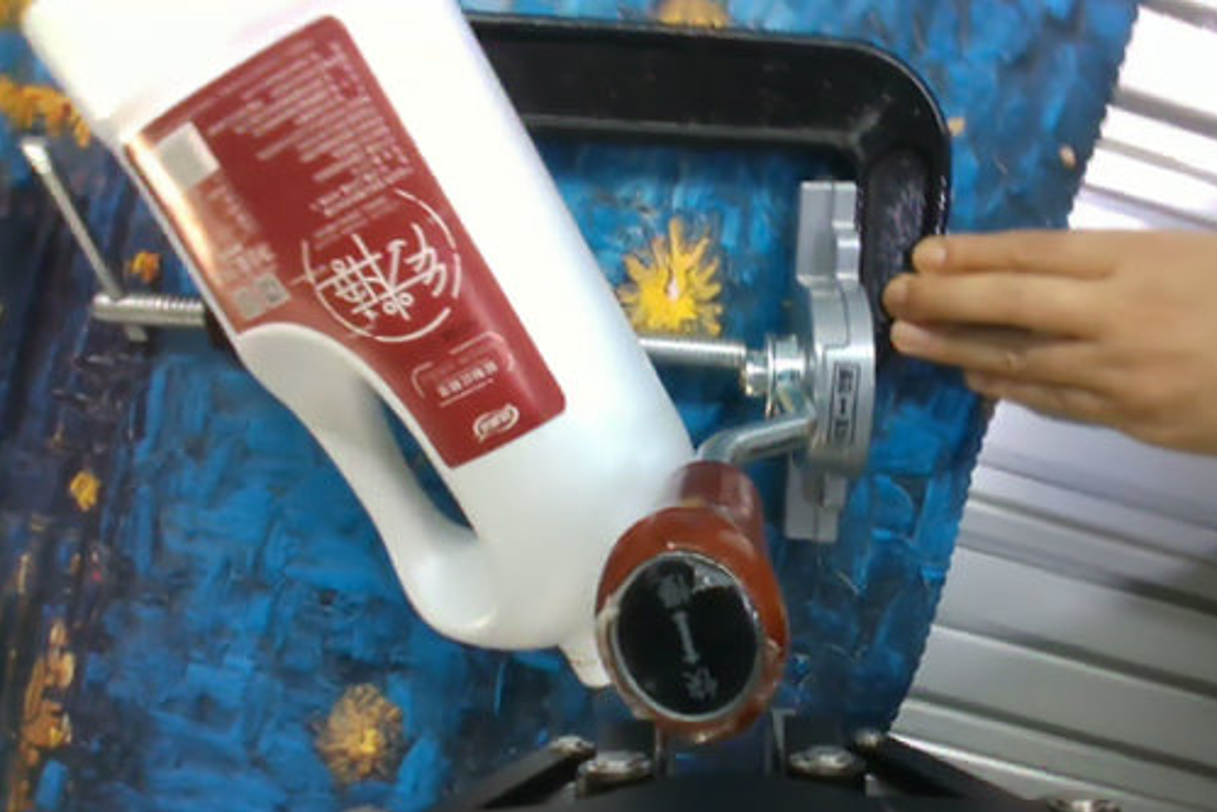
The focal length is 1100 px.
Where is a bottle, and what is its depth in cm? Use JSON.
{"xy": [308, 123], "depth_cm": 32.9}
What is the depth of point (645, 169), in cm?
45.2
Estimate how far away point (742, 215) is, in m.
0.459
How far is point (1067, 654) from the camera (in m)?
0.519
